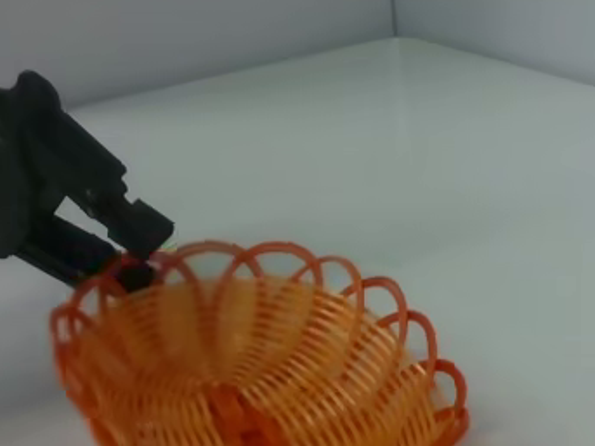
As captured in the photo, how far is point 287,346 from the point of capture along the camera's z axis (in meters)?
0.414

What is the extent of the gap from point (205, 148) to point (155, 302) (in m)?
0.352

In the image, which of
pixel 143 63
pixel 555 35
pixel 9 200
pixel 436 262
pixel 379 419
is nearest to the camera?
pixel 379 419

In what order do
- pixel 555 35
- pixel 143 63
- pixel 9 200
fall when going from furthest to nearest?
pixel 143 63 → pixel 555 35 → pixel 9 200

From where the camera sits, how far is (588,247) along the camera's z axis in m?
0.518

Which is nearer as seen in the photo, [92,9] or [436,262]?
[436,262]

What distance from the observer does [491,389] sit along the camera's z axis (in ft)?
1.337

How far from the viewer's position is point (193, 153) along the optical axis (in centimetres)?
75.7

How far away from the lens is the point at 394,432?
35.6 cm

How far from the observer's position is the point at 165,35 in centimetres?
95.0

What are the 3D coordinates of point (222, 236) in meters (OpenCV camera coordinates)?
(-0.042, 0.008, 0.598)

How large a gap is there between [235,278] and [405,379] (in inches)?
3.60

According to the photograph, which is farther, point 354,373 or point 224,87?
point 224,87

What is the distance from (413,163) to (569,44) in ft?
0.711

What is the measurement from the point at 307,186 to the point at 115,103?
325mm

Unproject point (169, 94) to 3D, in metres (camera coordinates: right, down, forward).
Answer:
(-0.111, -0.112, 0.928)

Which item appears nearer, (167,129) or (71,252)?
(71,252)

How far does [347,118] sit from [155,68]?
0.243 m

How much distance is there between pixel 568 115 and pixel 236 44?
365 mm

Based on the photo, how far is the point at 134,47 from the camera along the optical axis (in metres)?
0.942

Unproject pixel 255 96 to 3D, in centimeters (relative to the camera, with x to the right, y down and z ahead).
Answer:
(-3.5, -10.6, 88.3)

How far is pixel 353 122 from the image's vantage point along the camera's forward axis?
77.5 centimetres

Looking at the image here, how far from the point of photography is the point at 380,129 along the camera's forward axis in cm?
75.2
